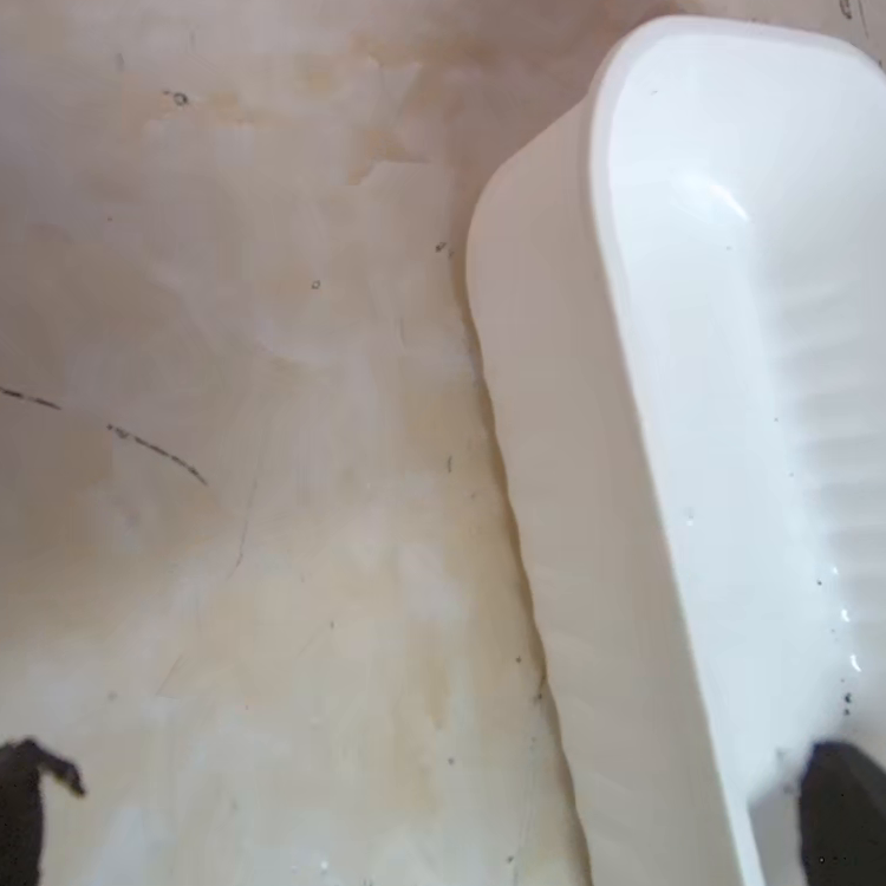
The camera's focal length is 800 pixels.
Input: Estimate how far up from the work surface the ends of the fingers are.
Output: about 0.083 meters
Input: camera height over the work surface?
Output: about 0.170 meters
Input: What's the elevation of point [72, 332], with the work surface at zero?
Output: about 0.000 meters
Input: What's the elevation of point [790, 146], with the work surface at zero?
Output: about 0.038 meters
